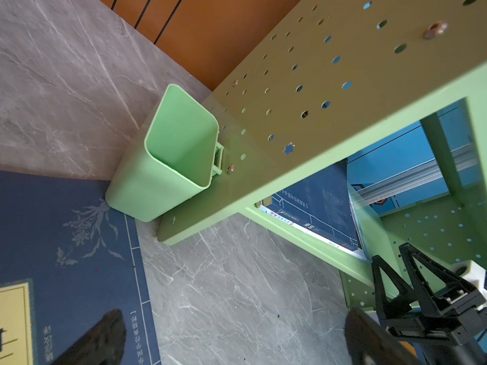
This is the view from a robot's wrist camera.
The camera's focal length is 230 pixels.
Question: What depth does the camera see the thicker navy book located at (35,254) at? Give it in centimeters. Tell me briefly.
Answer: Estimated at 17.2 cm.

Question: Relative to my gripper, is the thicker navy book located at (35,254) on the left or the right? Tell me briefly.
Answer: Going by the photo, left.

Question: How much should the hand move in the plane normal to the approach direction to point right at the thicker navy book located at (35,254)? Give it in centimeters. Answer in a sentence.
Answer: Move the gripper 14.9 cm to the left and 2.8 cm down.

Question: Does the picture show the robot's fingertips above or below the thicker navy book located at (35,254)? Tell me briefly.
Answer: The robot's fingertips appear below the thicker navy book located at (35,254) in the picture.

